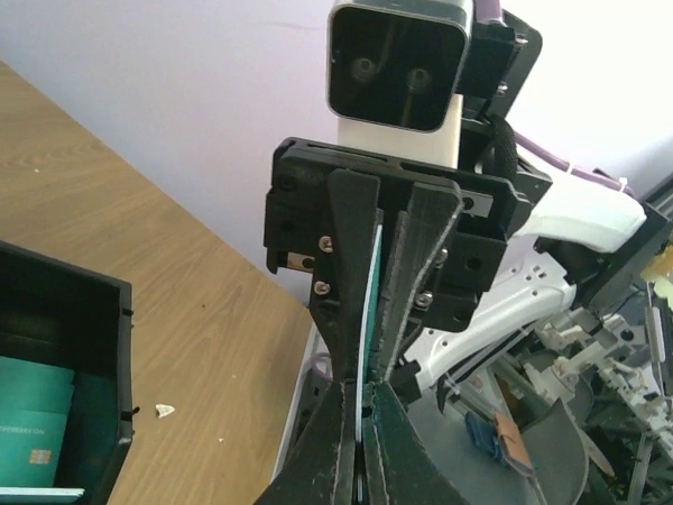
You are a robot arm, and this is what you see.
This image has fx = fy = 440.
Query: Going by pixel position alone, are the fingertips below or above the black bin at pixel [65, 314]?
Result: below
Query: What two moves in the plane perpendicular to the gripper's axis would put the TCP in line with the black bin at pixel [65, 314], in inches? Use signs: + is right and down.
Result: [-9.1, 4.8]
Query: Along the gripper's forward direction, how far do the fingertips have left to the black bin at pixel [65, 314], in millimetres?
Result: 217
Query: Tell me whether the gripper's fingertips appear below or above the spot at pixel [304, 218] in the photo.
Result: below
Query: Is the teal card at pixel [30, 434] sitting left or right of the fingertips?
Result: left
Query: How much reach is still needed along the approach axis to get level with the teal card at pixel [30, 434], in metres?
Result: 0.130
